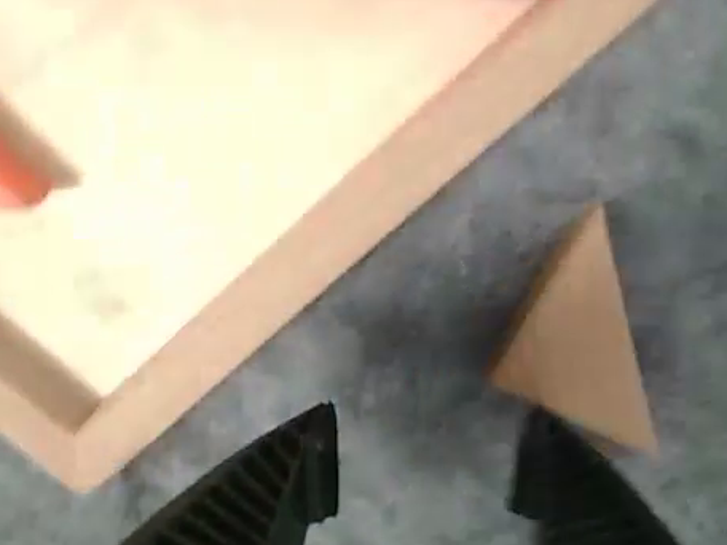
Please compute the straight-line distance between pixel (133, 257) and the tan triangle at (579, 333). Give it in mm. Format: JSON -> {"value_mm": 74}
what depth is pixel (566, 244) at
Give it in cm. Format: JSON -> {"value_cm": 11.6}
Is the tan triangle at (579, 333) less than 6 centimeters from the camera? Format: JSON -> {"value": false}
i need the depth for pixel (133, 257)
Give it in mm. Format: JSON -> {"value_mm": 119}
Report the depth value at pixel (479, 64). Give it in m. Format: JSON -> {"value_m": 0.105}
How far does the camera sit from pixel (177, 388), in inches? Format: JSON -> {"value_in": 4.7}
